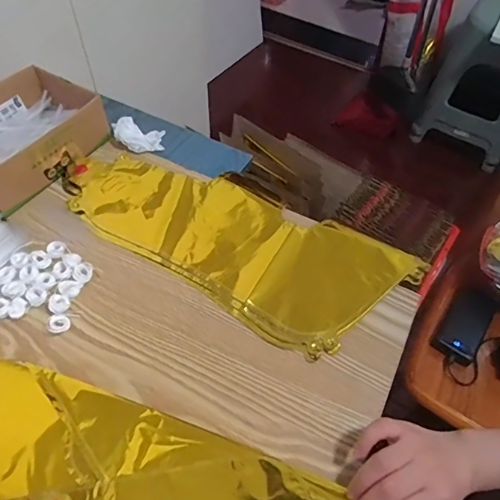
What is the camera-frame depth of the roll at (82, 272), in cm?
49.0
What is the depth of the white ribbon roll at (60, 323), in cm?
45.0
